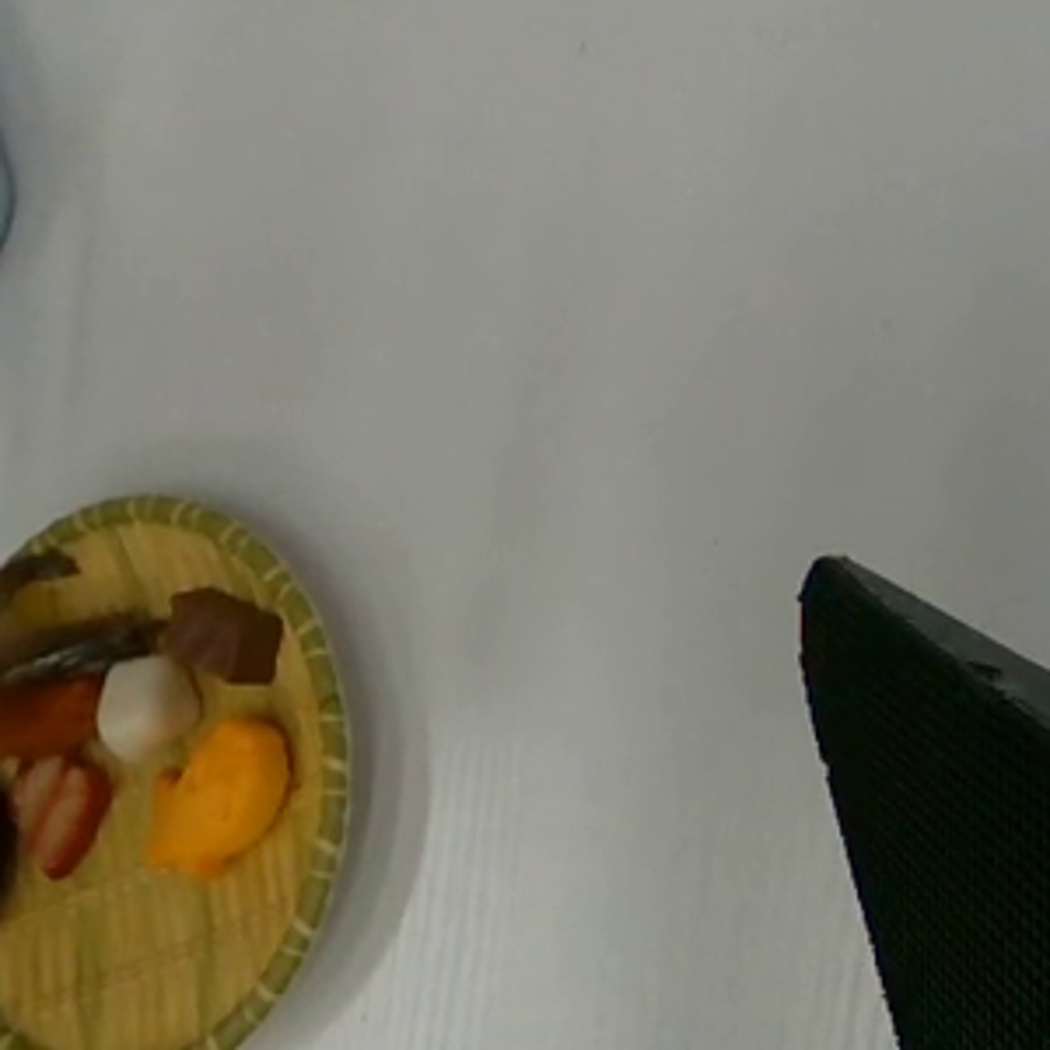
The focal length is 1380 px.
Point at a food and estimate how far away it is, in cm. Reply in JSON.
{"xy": [222, 799], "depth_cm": 39.4}
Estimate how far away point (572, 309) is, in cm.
40.6
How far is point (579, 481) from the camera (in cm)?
39.0
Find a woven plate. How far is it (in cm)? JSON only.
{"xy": [120, 974], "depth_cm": 41.1}
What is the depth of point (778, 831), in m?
0.34
